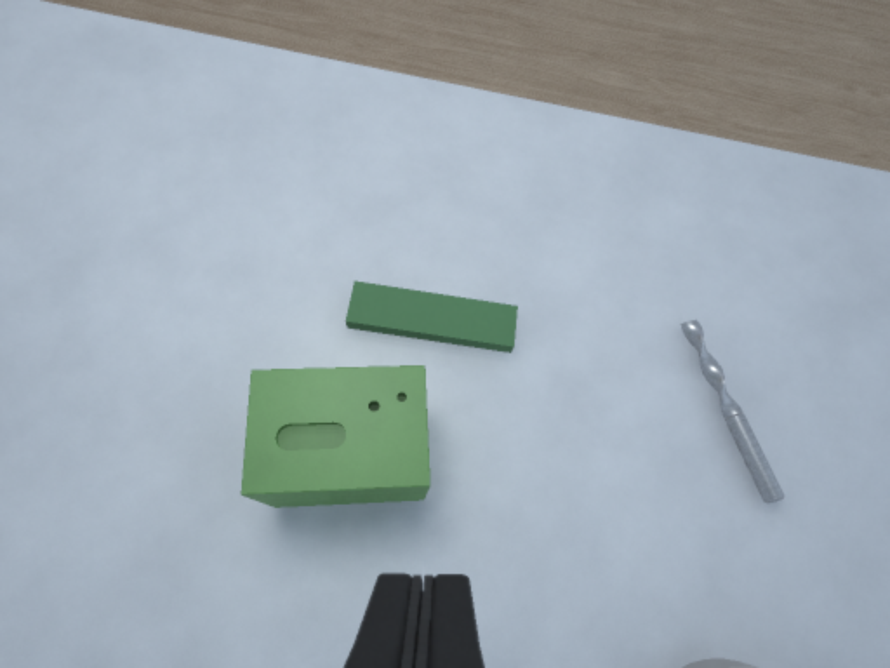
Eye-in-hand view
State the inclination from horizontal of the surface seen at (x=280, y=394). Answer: approximately 0 degrees
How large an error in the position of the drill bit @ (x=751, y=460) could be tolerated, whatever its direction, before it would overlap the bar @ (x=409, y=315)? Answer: approximately 114 millimetres
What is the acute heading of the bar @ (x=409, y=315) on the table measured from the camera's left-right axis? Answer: approximately 8 degrees
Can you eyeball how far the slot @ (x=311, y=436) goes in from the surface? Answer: approximately 4 millimetres
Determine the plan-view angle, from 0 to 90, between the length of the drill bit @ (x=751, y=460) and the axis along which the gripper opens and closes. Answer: approximately 73 degrees
